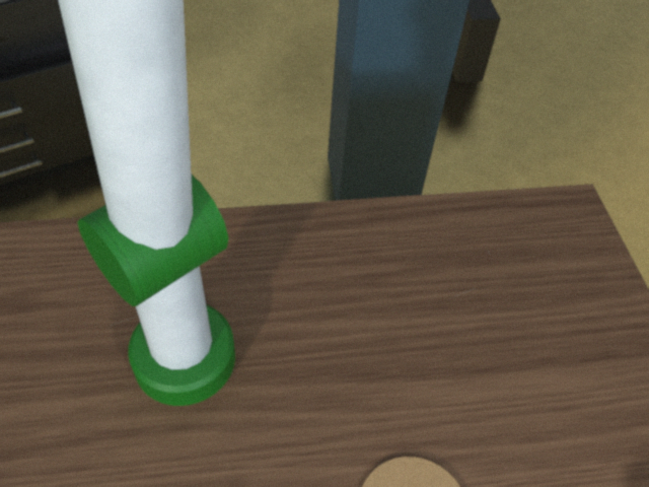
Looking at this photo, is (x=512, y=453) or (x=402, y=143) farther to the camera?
(x=402, y=143)

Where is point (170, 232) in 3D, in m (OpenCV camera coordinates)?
(-0.099, -0.007, 0.418)

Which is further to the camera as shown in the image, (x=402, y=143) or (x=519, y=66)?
(x=519, y=66)

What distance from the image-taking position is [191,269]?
45.9 cm

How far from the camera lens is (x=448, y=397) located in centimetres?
59.6

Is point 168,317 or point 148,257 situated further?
point 168,317

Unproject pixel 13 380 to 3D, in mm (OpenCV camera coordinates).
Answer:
(-280, 124, 584)

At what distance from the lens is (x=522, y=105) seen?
2.015 metres

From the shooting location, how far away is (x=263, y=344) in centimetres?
62.0

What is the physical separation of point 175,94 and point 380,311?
37.7 centimetres

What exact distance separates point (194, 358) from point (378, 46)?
36.52 inches

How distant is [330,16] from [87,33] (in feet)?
6.909

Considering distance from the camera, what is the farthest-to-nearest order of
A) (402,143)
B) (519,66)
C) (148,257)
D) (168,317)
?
1. (519,66)
2. (402,143)
3. (168,317)
4. (148,257)

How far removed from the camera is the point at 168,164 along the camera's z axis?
36.4 cm

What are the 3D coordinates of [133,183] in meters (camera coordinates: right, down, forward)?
(-0.108, -0.034, 0.367)

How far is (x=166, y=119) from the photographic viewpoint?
0.334 m

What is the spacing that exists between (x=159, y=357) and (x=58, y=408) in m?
0.107

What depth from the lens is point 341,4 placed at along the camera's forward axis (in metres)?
1.419

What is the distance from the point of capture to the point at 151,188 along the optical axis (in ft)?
1.222

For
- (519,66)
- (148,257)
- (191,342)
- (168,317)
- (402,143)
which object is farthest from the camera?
(519,66)

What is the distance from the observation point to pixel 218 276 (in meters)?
0.667

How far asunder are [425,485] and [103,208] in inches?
13.39

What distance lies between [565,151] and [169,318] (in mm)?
1650
